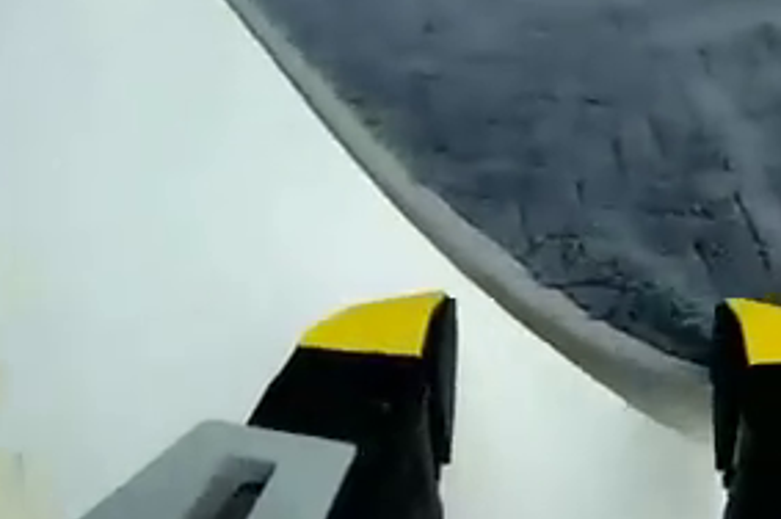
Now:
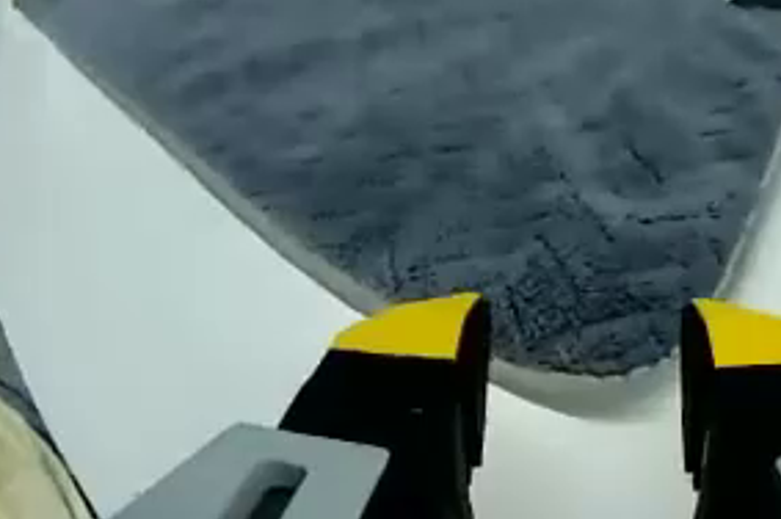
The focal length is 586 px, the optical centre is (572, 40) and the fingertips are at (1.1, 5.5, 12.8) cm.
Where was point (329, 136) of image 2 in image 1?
[449, 54]
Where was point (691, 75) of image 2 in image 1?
out of view
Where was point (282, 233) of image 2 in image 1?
[386, 154]
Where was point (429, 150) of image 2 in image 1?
[566, 99]
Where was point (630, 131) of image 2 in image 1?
out of view
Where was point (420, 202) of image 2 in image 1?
[558, 159]
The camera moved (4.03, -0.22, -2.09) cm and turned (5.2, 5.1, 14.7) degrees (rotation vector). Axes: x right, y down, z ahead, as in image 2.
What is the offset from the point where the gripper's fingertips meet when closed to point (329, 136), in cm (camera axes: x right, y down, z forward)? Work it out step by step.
Same point in image 1: (449, 54)
Lens distortion: too large to triangulate
Estimated depth ≈ 23.0 cm
Right of the camera ≈ -10.3 cm
Down from the camera ≈ 4.1 cm
Offset = (right, down, depth) − fingertips = (-10.3, 4.1, 23.0) − (1.1, 5.5, 12.8) = (-11.4, -1.4, 10.2) cm
Between the fingers? no
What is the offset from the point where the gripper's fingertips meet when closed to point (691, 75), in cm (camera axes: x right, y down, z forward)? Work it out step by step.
Same point in image 1: out of view, so can't triangulate
Estimated depth ≈ 26.0 cm
Right of the camera = (x − centre x) × depth ÷ focal length = (691 − 572) × 26.0 ÷ 586 = 5.3 cm
Down from the camera = (y − centre y) × depth ÷ focal length = (75 − 40) × 26.0 ÷ 586 = 1.6 cm
Offset = (right, down, depth) − fingertips = (5.3, 1.6, 26.0) − (1.1, 5.5, 12.8) = (4.2, -3.9, 13.2) cm
Between the fingers? no
